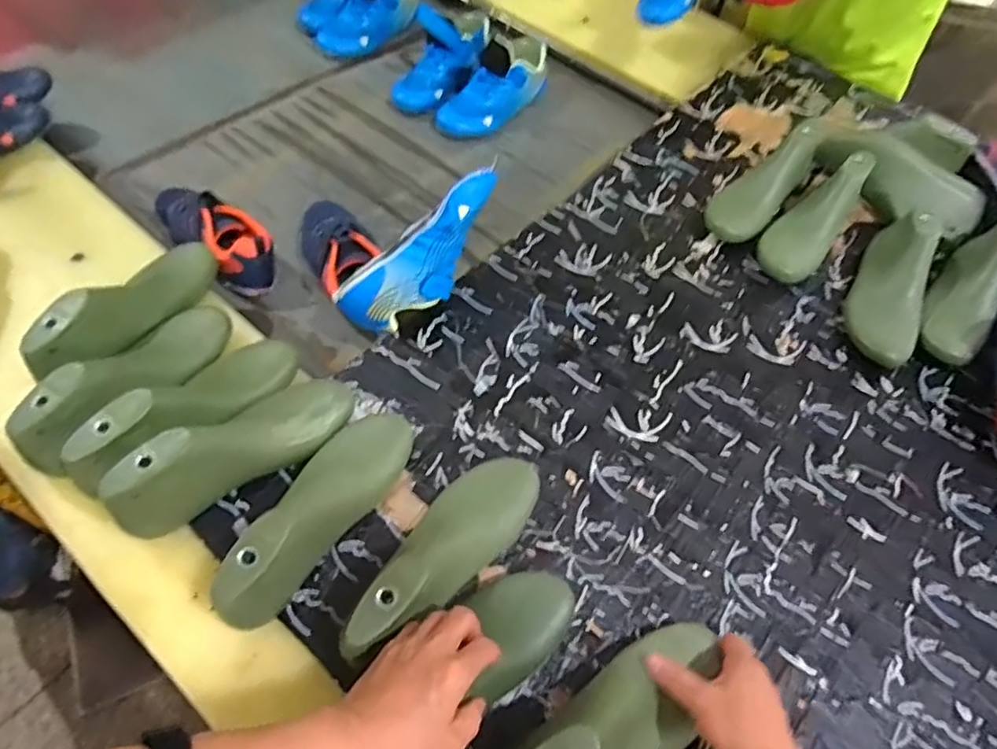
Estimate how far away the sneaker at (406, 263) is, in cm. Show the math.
Edges: (342, 314), (498, 176)
Actual size across the view ≈ 23.0 cm
Size in pixels = √((498 - 342)² + (314 - 176)²) = 208 px
Focal length ≈ 610 px
Distance = focal length × actual size / size in pixels = 610 × 23.0 / 208 = 67.5 cm
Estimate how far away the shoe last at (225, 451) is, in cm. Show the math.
Edges: (111, 515), (348, 384)
Actual size across the view ≈ 24.4 cm
Size in pixels = √((348 - 111)² + (515 - 384)²) = 271 px
Distance = focal length × actual size / size in pixels = 610 × 24.4 / 271 = 54.9 cm
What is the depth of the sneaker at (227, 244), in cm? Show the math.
Edges: (162, 190), (273, 283)
Actual size across the view ≈ 18.2 cm
Size in pixels = √((273 - 162)² + (283 - 190)²) = 145 px
Distance = focal length × actual size / size in pixels = 610 × 18.2 / 145 = 76.6 cm
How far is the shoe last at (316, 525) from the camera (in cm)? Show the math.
Edges: (404, 418), (220, 617)
Actual size across the view ≈ 23.7 cm
Size in pixels = √((404 - 220)² + (617 - 418)²) = 271 px
Distance = focal length × actual size / size in pixels = 610 × 23.7 / 271 = 53.3 cm
